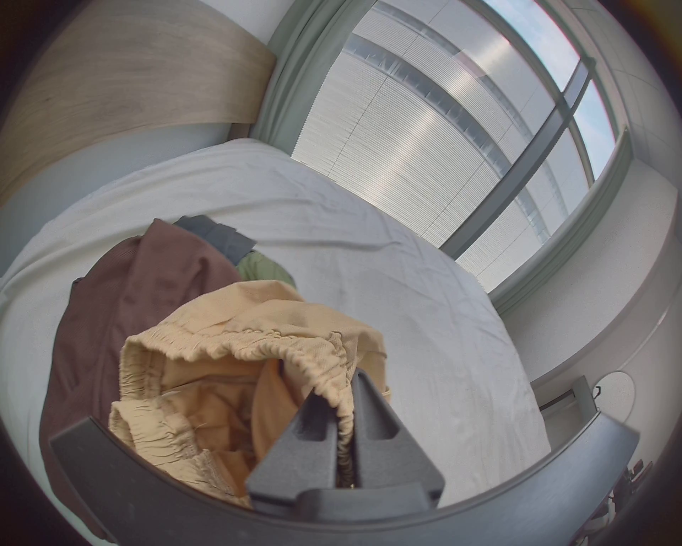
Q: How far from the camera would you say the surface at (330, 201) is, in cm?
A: Approximately 71.8 cm.
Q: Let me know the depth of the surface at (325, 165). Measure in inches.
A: Depth: 41.5 in.
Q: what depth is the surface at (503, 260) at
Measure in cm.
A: Estimated at 131.9 cm.
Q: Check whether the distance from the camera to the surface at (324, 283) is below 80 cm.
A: yes
